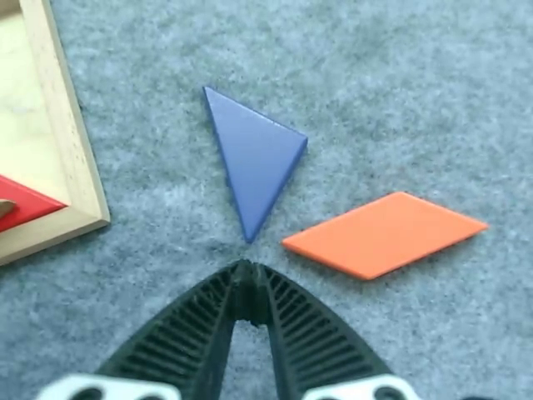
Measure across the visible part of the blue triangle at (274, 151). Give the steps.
Physical span: about 3.4 cm
Endpoints: (225, 165), (307, 142)
Span in pixels = sqrt((307 - 225)^2 + (165 - 142)^2) = 85 px
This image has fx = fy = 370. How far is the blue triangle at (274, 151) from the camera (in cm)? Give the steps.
Depth = focal length * physical span / span in pixels = 370 * 3.4 / 85 = 14.8 cm
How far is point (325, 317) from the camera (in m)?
0.100
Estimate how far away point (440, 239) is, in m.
0.142
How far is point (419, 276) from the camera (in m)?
0.148
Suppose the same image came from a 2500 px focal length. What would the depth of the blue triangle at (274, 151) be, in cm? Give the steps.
Depth = focal length * physical span / span in pixels = 2500 * 3.4 / 85 = 100.0 cm
